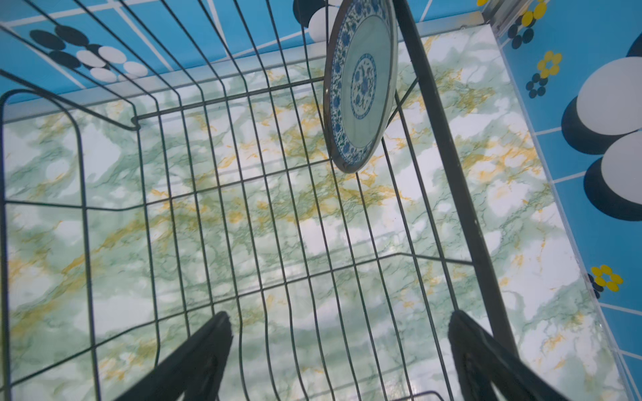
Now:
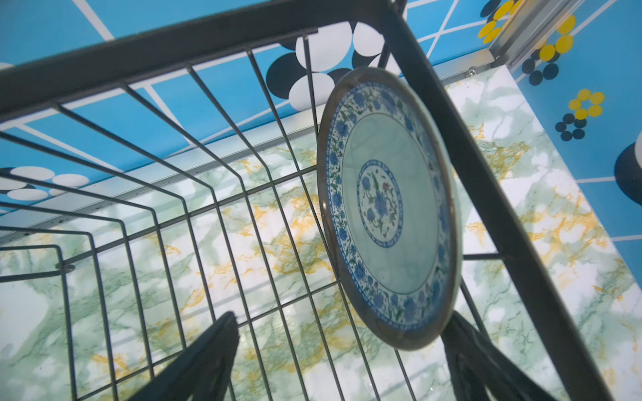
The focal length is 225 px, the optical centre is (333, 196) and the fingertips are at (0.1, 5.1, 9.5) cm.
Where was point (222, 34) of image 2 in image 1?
out of view
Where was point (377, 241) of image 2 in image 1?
[357, 116]
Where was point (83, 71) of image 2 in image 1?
out of view
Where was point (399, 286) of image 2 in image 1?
[362, 143]
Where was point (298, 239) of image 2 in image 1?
[304, 133]
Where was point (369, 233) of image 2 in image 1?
[353, 112]
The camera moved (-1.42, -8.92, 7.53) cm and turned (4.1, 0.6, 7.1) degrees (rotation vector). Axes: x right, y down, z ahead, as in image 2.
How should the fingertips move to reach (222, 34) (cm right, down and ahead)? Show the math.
In image 1: out of view, so can't triangulate
Depth ≈ 8.2 cm
Right of the camera ≈ -4.1 cm
Down from the camera ≈ -5.6 cm
From the fingertips = (right, down, depth) - fingertips = (-4.1, -5.6, 8.2) - (0.1, 5.1, 9.5) = (-4.2, -10.7, -1.3) cm
Would closing now pinch that exact spot? no
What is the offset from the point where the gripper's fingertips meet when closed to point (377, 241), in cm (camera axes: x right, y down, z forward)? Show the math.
In image 1: (357, 116)
Lens distortion: small, but non-square pixels can throw off triangulation
Depth ≈ 14.5 cm
Right of the camera ≈ 2.8 cm
Down from the camera ≈ 2.7 cm
From the fingertips = (right, down, depth) - fingertips = (2.8, 2.7, 14.5) - (0.1, 5.1, 9.5) = (2.7, -2.4, 5.0) cm
Would closing now pinch that exact spot? no
